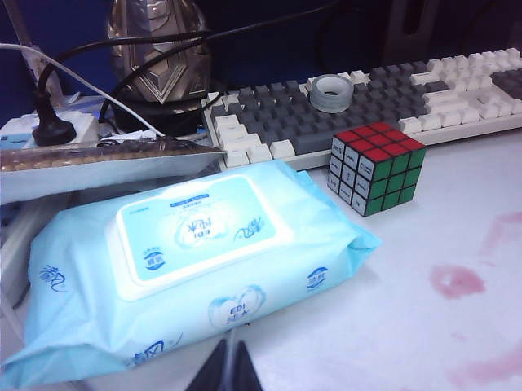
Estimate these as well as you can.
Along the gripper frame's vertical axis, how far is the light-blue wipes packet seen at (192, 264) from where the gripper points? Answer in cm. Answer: 6.1 down
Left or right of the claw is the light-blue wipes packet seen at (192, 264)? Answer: left
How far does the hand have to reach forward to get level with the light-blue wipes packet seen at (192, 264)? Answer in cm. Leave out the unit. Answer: 10.6
